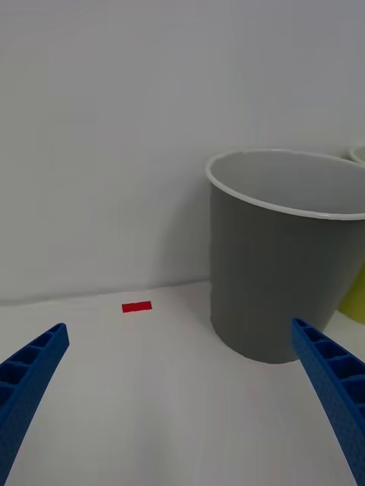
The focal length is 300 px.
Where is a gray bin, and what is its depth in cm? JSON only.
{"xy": [277, 238], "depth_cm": 27.5}
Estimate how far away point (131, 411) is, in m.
0.33
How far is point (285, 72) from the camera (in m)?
0.38
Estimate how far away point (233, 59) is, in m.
0.35
